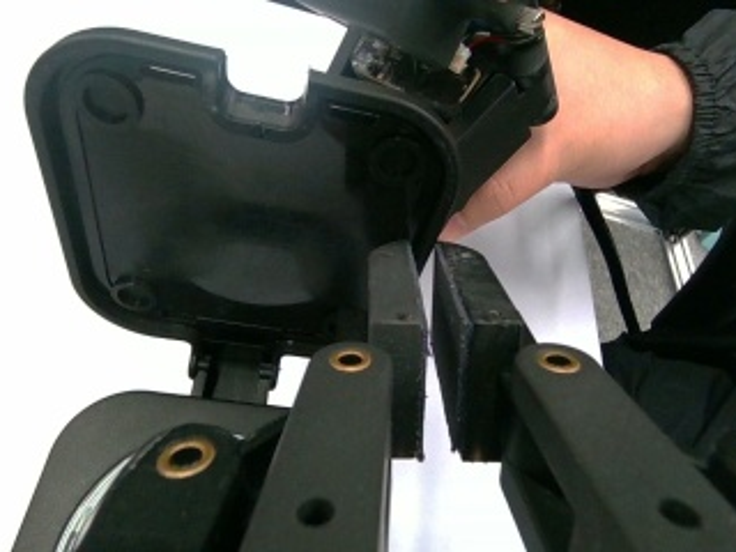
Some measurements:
Query: Give me the direct distance from the black hinged lid @ (231, 208) to the surface at (123, 63). Measure in centimetres. Number only.
Result: 3.1
Query: Give me the direct distance from the surface at (311, 212) to the surface at (274, 265). Measure in centimetres. Number only.
Result: 1.7
Query: Give me the direct distance from the surface at (336, 279) to the surface at (31, 520). Measure in centimetres. Number only.
Result: 8.3
Query: Give me the direct distance from the surface at (695, 369) to the surface at (675, 93). Measure in centimetres. Number only.
Result: 24.2
Query: How much extra distance from the camera does the black hinged lid @ (231, 208) have compared with the surface at (123, 63) (centimetres)? Number only.
Result: 2.0
Query: In this picture, how far from the camera is the surface at (336, 279) (centimetres)? Number only.
Result: 9.8
Query: Depth estimate for the surface at (695, 369), please. Measure in centimetres. Number only.
Result: 34.9
